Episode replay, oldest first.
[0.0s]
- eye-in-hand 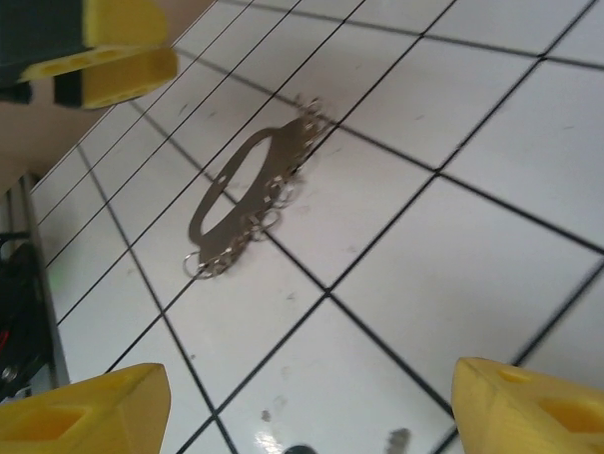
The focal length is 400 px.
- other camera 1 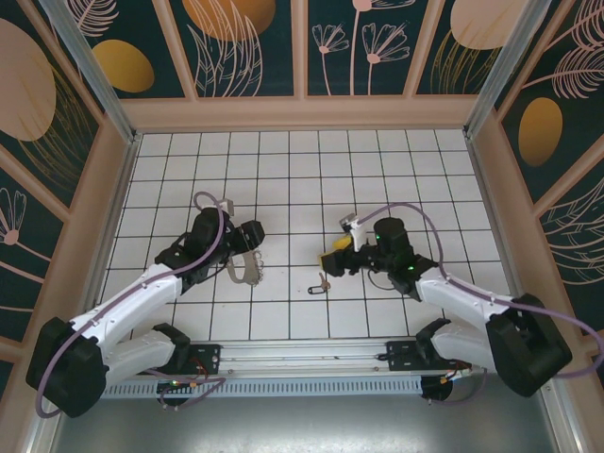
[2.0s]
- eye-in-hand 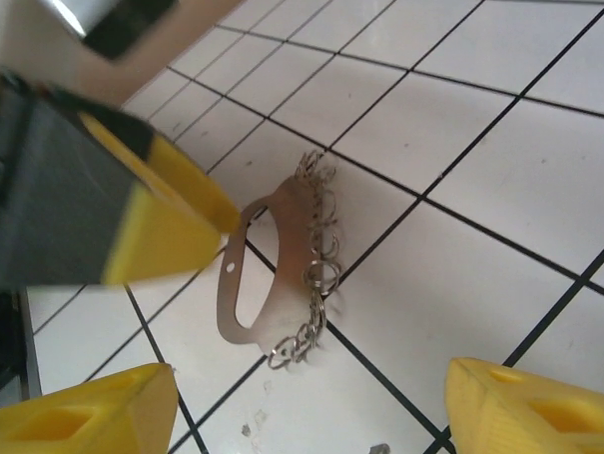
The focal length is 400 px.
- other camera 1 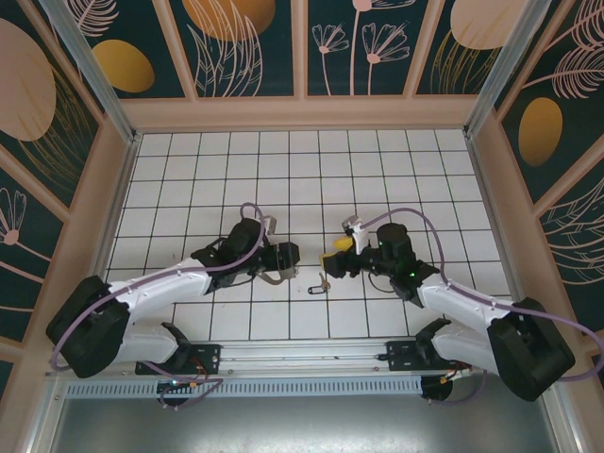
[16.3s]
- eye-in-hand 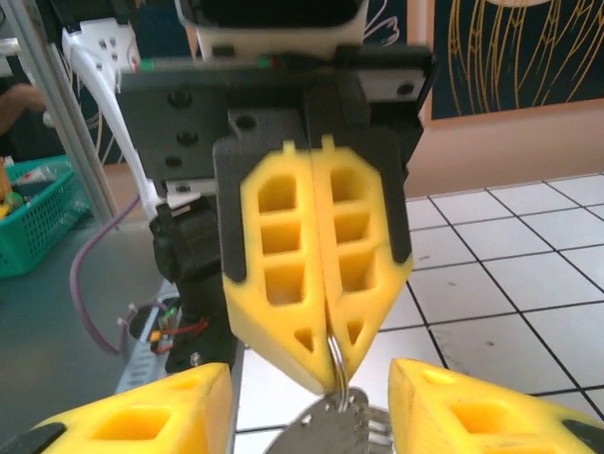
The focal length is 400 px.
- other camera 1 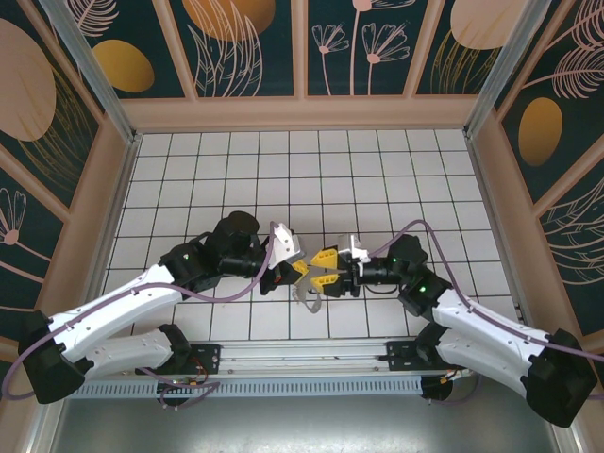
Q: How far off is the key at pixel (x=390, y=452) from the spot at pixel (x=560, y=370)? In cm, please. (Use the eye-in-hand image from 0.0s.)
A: Best guess: 8.2cm.
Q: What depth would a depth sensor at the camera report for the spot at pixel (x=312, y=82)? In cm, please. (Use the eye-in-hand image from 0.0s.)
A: Close to 36.0cm.
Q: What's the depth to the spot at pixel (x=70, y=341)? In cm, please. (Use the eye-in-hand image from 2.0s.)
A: That's 32.7cm.
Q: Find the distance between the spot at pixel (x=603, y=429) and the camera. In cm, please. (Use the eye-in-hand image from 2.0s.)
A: The camera is 6.3cm from the spot at pixel (x=603, y=429).
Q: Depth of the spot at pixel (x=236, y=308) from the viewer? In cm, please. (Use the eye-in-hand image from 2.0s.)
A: Roughly 26.9cm from the viewpoint.
